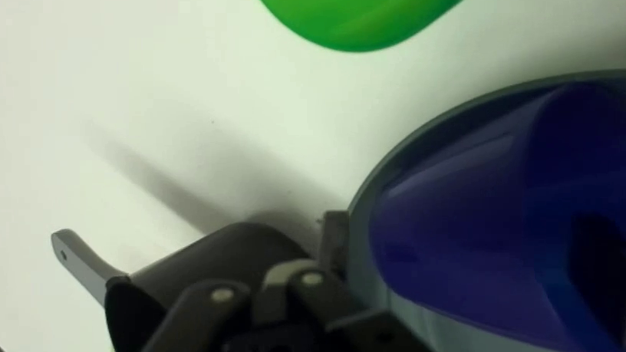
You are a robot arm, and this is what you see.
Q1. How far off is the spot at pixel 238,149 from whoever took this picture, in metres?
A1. 0.318

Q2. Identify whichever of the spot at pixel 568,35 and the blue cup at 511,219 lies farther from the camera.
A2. spot at pixel 568,35

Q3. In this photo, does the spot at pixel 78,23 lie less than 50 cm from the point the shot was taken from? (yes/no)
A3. Yes

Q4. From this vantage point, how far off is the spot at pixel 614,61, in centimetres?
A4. 18.1

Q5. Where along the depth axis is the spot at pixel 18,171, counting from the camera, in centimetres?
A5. 51.5

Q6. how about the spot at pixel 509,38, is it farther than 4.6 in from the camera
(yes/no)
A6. Yes

